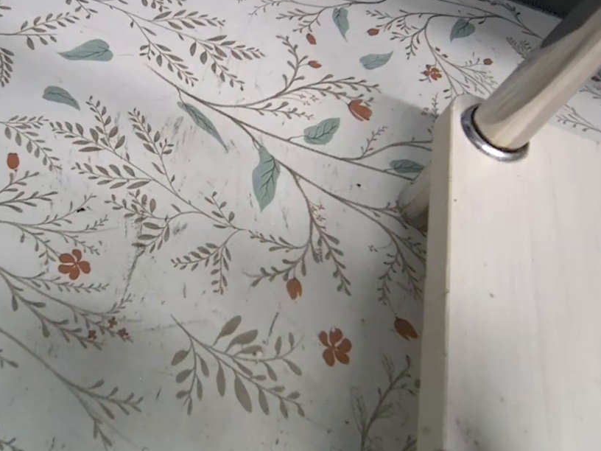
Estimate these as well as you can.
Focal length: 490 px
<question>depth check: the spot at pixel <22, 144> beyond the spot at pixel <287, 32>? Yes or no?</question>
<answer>No</answer>
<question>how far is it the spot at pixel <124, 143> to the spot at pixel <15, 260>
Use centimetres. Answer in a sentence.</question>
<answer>They're about 8.4 cm apart.</answer>
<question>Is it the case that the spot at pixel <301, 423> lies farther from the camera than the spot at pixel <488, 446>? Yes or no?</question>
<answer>Yes</answer>
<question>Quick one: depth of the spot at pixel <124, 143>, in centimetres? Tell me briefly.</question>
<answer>About 25.6 cm.</answer>
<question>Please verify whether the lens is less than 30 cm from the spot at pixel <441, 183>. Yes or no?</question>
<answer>Yes</answer>
